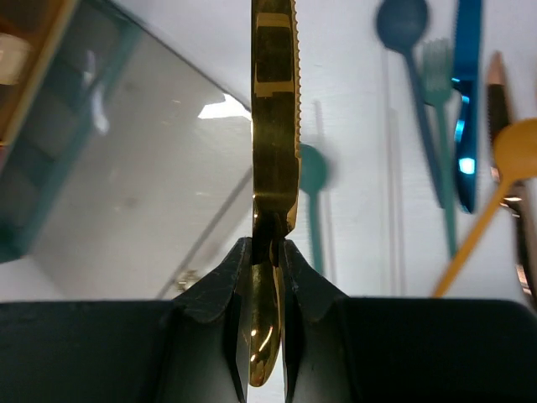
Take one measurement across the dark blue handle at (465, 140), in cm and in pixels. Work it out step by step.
True span ≈ 10.3 cm
Opposite edges: (465, 81), (465, 211)
Span in the image = 211 - 81 = 130 px
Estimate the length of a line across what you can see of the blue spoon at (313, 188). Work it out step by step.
True span ≈ 9.8 cm
Opposite edges: (312, 254), (314, 148)
Span in the image = sqrt((314 - 312)^2 + (254 - 148)^2) = 106 px
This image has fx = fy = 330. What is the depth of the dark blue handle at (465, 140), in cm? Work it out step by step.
Distance = focal length * true span / span in the image = 330 * 10.3 / 130 = 26.1 cm
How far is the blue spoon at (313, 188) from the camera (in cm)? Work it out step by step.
Distance = focal length * true span / span in the image = 330 * 9.8 / 106 = 30.5 cm
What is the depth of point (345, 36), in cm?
28.7
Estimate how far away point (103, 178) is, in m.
0.379
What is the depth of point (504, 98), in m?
0.252
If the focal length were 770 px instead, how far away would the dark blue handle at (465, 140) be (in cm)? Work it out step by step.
Distance = focal length * true span / span in the image = 770 * 10.3 / 130 = 61.0 cm
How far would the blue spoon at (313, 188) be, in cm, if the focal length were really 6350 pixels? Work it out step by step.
Distance = focal length * true span / span in the image = 6350 * 9.8 / 106 = 587.1 cm
